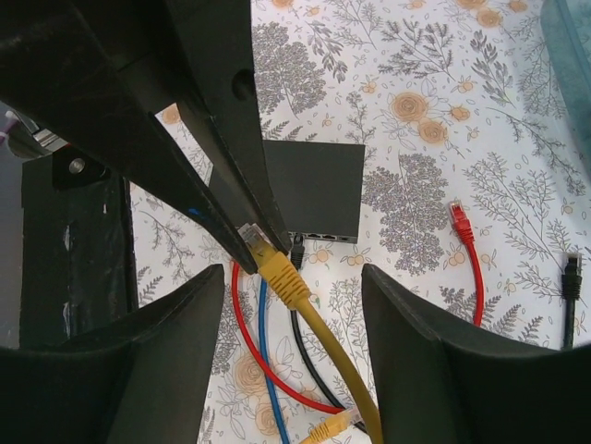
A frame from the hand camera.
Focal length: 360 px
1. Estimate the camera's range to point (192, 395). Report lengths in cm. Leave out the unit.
10.2
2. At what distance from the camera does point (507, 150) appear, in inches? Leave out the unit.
14.9
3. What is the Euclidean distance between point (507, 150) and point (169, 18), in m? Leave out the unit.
0.394
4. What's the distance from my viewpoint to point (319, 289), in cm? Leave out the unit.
35.7
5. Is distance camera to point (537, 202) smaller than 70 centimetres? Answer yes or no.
yes
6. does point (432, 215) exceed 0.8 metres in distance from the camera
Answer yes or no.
no
